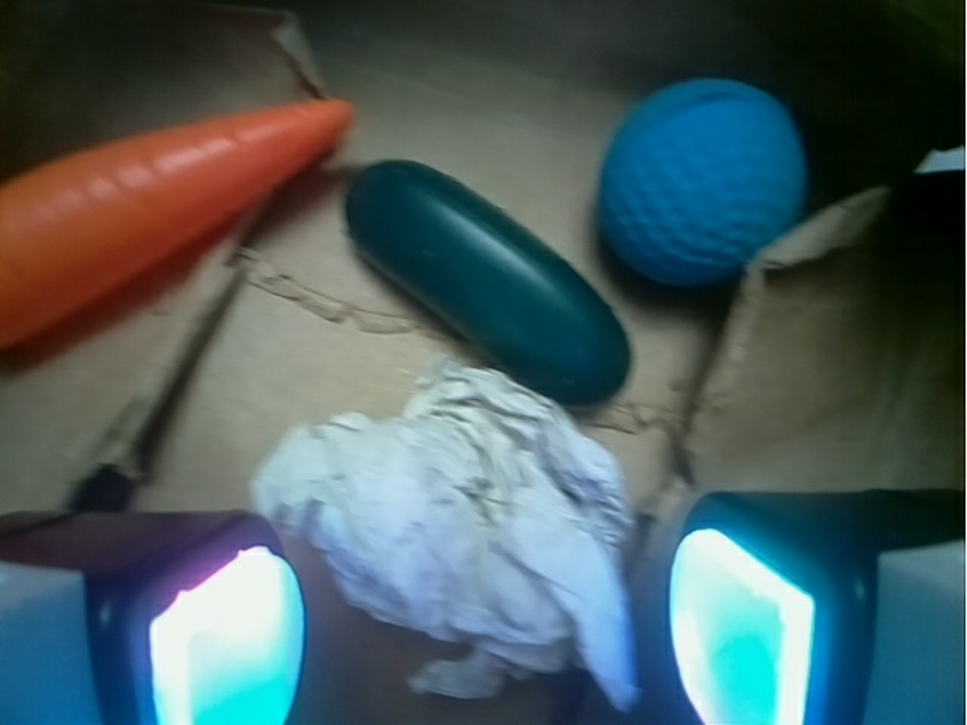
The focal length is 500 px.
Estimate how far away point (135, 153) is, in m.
0.092
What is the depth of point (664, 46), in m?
0.113
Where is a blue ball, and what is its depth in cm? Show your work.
Position in the image: (703, 182)
Endpoints: (614, 250), (784, 108)
Span in pixels = √((784 − 614)² + (250 − 108)²) = 222 px
True span ≈ 3.9 cm
Depth = focal length × true span ÷ span in pixels = 500 × 3.9 ÷ 222 = 8.8 cm
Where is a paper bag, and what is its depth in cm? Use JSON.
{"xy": [302, 363], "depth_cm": 10.8}
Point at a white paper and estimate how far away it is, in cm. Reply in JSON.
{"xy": [461, 521], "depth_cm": 7.3}
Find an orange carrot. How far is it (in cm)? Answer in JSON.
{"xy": [145, 204], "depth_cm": 9.2}
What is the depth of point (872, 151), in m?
0.108
